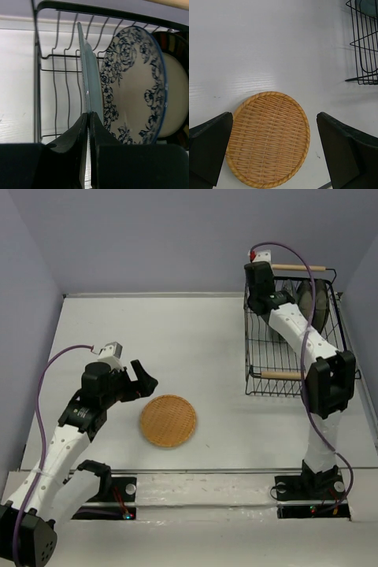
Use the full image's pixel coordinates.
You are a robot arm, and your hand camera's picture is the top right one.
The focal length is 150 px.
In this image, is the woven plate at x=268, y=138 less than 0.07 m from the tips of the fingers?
no
